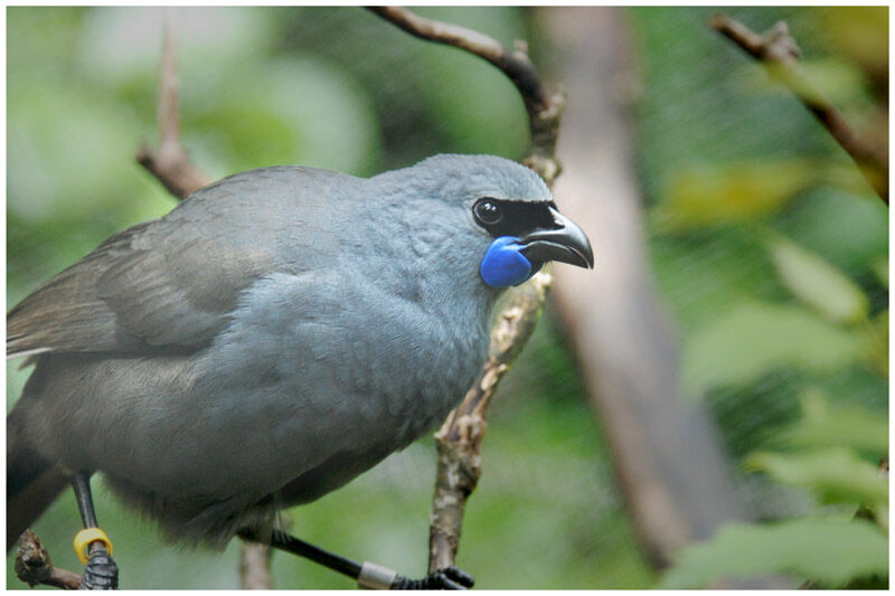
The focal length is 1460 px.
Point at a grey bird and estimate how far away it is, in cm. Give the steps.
Pixel: (271, 339)
Edges: (7, 455), (553, 209)
Apparent span = √((553 - 7)² + (455 - 209)²) = 599 px
Physical span ≈ 26.1 cm
Depth = focal length × physical span / apparent span = 1460 × 26.1 / 599 = 63.6 cm
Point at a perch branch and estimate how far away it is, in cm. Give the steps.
Pixel: (476, 422)
Edges: (429, 565), (540, 272)
Apparent span = √((540 - 429)² + (565 - 272)²) = 313 px
Physical span ≈ 15.0 cm
Depth = focal length × physical span / apparent span = 1460 × 15.0 / 313 = 70.0 cm
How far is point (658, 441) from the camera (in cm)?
88.6
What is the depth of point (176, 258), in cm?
65.3
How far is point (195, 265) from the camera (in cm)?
64.7
